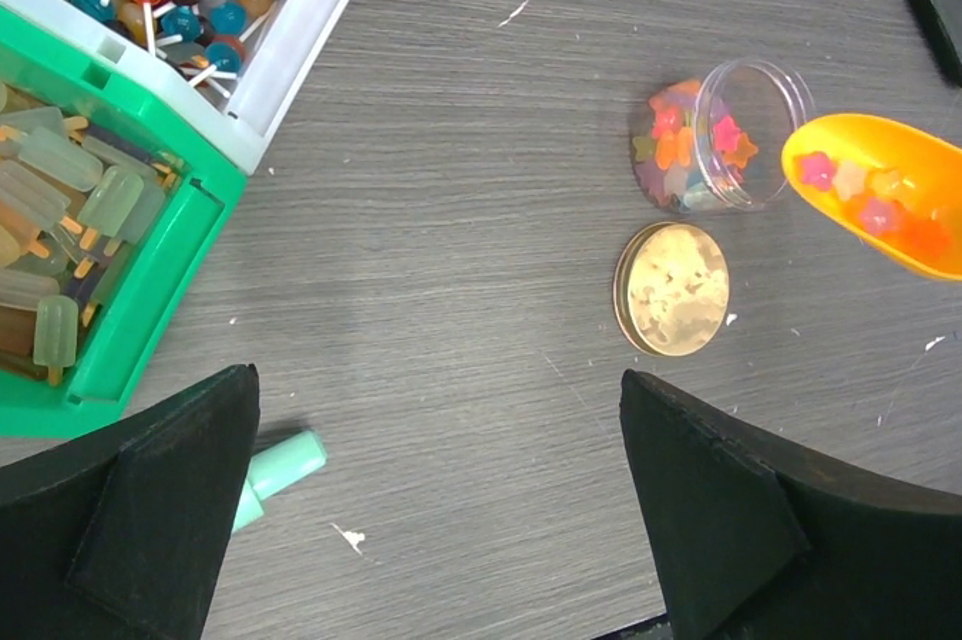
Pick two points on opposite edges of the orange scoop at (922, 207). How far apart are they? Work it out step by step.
True size ≈ 5.9 cm
Opposite edges: (898, 261), (951, 146)
Size in pixels = √((951 − 898)² + (261 − 146)²) = 127 px
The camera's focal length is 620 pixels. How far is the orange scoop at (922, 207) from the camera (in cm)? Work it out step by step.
Distance from the camera = focal length × true size / size in pixels = 620 × 5.9 / 127 = 28.8 cm
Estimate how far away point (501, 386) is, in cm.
34.5
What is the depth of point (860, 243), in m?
0.461
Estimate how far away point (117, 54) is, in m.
0.197
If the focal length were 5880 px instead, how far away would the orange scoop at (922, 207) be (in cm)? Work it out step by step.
Distance from the camera = focal length × true size / size in pixels = 5880 × 5.9 / 127 = 273.2 cm
